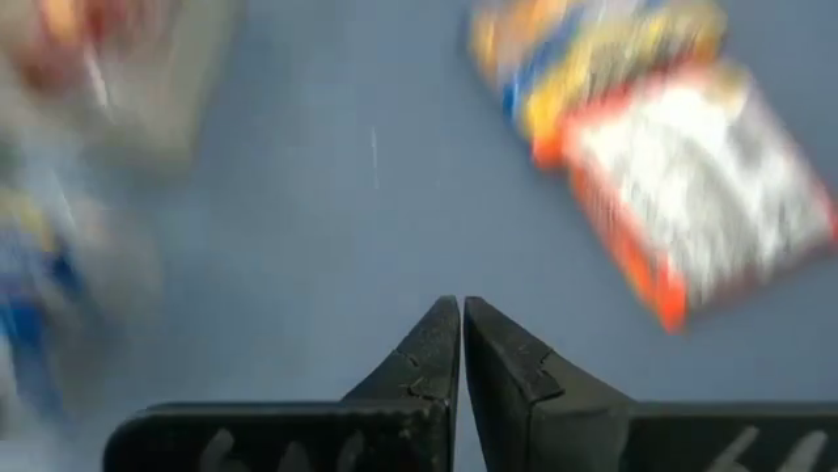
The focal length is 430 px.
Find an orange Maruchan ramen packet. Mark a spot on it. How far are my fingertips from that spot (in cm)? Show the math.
Where the fingertips would meet: at (461, 314), depth ≈ 11.0 cm
Orange Maruchan ramen packet: at (699, 192), depth ≈ 22.3 cm
Forward = object depth − fingertip depth = 22.3 − 11.0 = 11.3 cm
Right of the fingertips ≈ 13.7 cm
Down from the fingertips ≈ -4.5 cm
Total distance = √(forward² + right² + down²) = √(11.3² + 13.7² + (-4.5)²) = 18.3 cm
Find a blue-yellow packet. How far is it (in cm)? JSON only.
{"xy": [559, 50], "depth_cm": 26.8}
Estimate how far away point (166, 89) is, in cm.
30.2
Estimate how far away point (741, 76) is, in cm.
27.6
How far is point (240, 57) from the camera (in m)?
0.332
